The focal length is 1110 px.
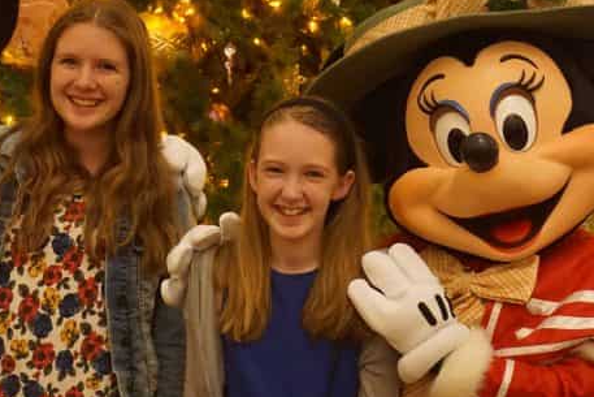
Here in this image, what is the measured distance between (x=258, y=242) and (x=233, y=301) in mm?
119

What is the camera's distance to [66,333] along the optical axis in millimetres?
2059

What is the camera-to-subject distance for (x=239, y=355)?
1.97m

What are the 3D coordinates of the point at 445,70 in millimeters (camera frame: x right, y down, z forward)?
(278, -241, 2117)

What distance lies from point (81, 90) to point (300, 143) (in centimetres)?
45

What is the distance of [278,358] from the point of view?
6.40ft

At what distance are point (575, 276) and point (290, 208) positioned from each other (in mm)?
525

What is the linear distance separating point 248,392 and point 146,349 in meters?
0.24

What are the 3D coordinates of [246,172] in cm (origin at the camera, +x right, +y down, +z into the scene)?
(-10, -5, 208)

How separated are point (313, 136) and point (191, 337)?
0.43 m

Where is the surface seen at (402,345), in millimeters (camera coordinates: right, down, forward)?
(176, 247, 1900)

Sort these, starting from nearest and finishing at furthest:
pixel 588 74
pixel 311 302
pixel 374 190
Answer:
pixel 311 302 → pixel 588 74 → pixel 374 190

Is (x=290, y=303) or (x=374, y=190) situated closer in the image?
(x=290, y=303)

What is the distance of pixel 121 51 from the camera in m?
2.12

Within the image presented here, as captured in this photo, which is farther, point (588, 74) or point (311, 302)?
point (588, 74)

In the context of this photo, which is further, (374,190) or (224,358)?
(374,190)

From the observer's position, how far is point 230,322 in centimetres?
196

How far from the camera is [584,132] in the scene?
207cm

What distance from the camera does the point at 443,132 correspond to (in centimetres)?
210

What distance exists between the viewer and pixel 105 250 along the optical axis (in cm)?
208

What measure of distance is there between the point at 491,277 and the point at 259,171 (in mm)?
467

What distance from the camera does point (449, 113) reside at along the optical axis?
6.86ft

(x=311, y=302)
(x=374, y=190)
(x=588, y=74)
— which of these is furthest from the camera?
(x=374, y=190)
